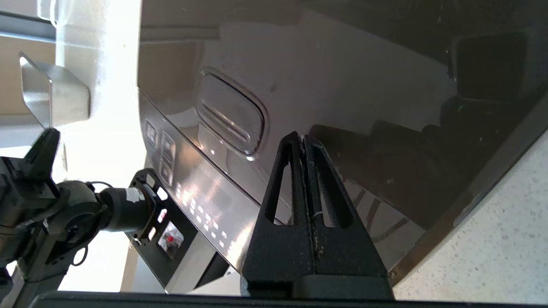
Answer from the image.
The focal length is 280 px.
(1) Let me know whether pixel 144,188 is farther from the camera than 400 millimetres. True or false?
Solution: True
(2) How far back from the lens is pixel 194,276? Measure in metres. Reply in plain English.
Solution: Pixel 194,276 lies at roughly 0.478 metres from the camera.
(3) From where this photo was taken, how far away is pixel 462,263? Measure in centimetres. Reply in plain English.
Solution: From the lens, pixel 462,263 is about 28.5 centimetres away.
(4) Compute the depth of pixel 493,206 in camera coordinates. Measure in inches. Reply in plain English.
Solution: The camera is separated from pixel 493,206 by 10.4 inches.
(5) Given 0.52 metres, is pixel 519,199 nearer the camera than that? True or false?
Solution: True
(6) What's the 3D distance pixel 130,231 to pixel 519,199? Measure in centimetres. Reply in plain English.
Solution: A string stretched from pixel 130,231 to pixel 519,199 would measure 59.1 centimetres.
